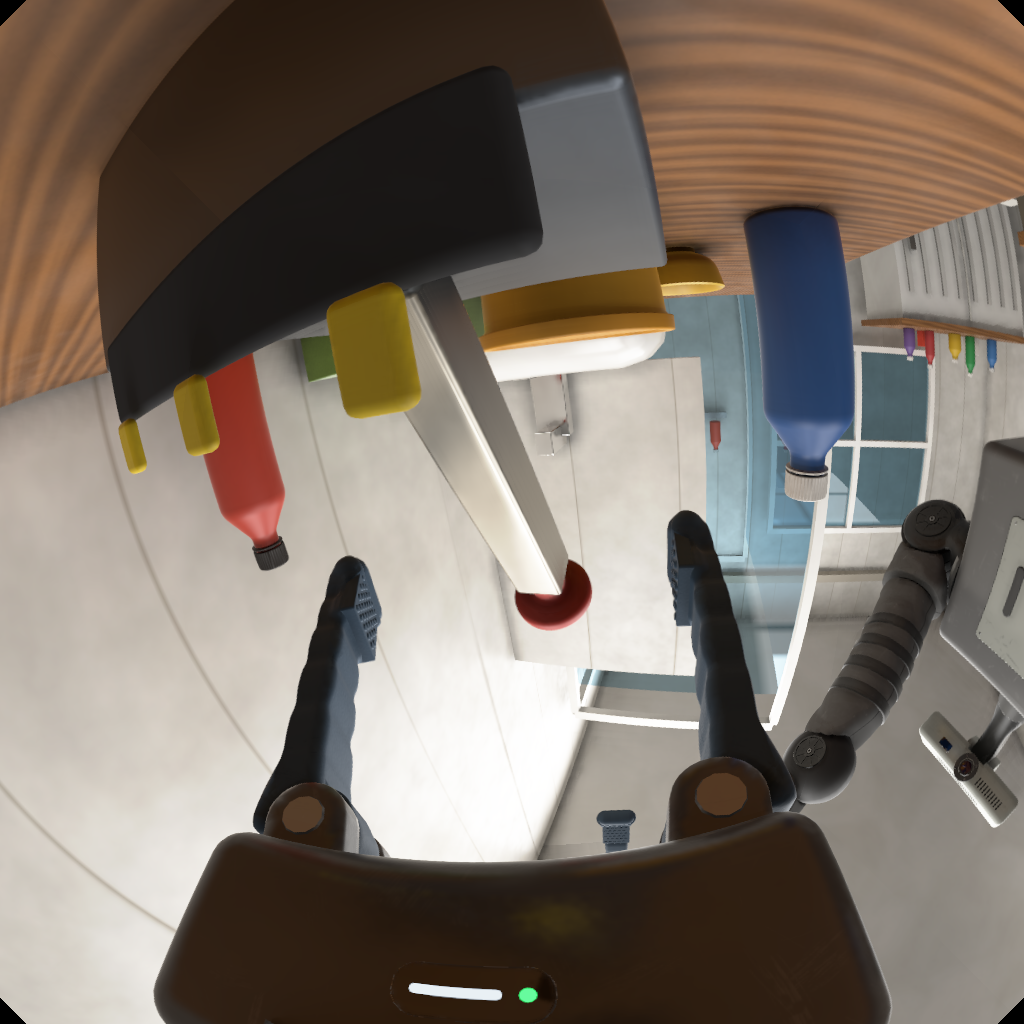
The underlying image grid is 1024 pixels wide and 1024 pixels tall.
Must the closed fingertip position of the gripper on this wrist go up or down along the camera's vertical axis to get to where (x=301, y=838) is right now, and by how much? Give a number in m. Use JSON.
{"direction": "down", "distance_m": 0.036}

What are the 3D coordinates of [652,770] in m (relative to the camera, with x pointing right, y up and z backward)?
(0.611, -1.124, -1.544)

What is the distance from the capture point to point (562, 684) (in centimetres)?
145.4

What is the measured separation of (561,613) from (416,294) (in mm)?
140

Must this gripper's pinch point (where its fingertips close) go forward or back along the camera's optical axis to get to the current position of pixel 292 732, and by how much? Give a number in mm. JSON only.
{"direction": "back", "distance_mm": 90}

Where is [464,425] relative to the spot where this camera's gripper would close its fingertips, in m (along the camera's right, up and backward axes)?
(-0.014, 0.045, 0.070)

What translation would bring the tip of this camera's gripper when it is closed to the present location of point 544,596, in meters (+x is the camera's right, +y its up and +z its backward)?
(0.012, -0.013, -0.003)

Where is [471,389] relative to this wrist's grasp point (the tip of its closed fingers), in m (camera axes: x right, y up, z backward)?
(-0.012, 0.053, 0.074)

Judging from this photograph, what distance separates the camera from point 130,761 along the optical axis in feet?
0.741

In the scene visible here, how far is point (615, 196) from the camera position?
4.9 centimetres

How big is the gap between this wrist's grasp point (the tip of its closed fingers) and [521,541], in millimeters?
35

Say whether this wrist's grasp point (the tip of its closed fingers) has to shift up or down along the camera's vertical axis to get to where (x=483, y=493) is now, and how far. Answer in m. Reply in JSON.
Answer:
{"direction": "up", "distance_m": 0.029}

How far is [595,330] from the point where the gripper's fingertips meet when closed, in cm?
11.7

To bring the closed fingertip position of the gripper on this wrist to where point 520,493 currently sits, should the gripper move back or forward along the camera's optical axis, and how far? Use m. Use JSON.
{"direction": "back", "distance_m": 0.045}

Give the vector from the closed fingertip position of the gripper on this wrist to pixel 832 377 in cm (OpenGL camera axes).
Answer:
(18.6, 10.2, -1.6)

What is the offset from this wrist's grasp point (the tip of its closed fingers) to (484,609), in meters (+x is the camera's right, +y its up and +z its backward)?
(-0.061, -0.186, -0.720)

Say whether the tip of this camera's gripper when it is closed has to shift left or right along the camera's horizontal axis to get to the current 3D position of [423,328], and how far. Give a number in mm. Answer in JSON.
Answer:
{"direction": "left", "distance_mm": 21}

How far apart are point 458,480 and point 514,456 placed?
0.018m

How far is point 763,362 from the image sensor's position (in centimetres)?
22.8
